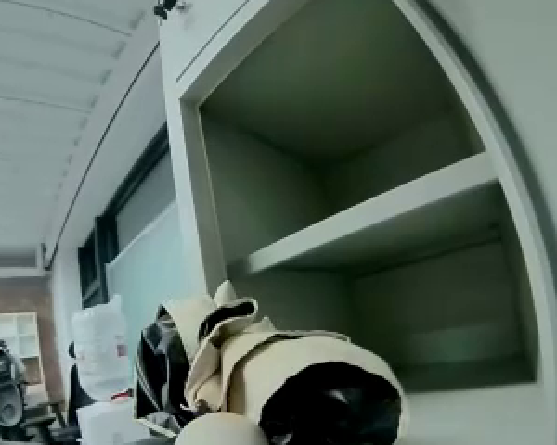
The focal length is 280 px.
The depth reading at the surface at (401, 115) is 449 mm.
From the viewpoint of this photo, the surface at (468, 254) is 437 mm away.
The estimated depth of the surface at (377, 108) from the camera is 423 mm.
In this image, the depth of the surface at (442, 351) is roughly 425 mm.
